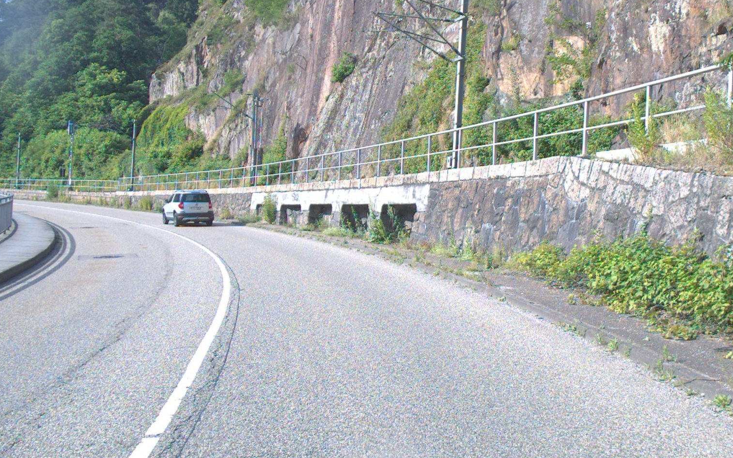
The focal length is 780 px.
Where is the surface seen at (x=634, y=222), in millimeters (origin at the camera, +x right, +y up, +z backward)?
(4003, 82, -11454)

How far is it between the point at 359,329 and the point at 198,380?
9.66 feet

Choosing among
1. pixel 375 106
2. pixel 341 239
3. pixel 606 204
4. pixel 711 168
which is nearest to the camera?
pixel 711 168

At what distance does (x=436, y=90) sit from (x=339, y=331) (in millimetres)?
32527

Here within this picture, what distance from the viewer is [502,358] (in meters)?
7.82

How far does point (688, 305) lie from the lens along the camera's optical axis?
892 cm

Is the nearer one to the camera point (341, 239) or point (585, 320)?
point (585, 320)

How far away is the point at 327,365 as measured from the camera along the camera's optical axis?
7.53 meters

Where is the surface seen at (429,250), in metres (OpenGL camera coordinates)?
(1.64, -0.55, -20.30)

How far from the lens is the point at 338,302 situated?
1219 cm

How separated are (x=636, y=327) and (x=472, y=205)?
33.6 feet

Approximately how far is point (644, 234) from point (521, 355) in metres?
4.09

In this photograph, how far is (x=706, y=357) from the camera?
7.06 metres

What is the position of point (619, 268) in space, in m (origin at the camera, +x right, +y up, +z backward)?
(3.42, -0.52, -10.41)

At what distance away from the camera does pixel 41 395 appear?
6.78 metres

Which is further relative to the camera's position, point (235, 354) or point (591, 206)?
point (591, 206)

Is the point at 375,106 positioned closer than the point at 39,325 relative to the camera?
No

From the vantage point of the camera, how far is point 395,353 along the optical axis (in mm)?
8143

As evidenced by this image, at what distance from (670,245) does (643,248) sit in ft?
1.40

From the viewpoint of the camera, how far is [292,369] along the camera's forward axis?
294 inches

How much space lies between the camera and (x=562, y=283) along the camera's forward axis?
12802 millimetres

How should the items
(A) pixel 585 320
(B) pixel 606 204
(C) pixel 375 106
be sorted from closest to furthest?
1. (A) pixel 585 320
2. (B) pixel 606 204
3. (C) pixel 375 106

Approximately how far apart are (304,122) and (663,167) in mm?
48820
